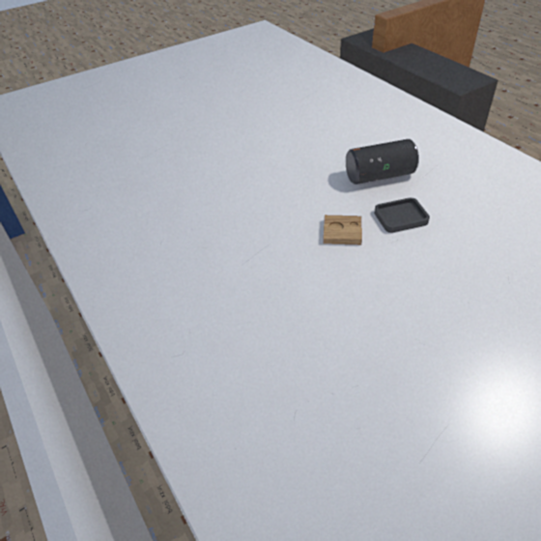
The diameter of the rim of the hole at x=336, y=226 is 2.5 centimeters.
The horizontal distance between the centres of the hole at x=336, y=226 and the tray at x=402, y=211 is 12.0 centimeters.
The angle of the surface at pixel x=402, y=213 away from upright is 90°.
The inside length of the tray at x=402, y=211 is 7.0 centimeters.
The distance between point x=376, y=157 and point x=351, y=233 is 16.7 centimeters.
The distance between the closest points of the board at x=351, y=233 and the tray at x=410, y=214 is 2.9 centimeters.
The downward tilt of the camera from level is 45°.
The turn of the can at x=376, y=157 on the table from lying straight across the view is 14°.
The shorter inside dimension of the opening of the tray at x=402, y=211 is 5.7 centimeters.
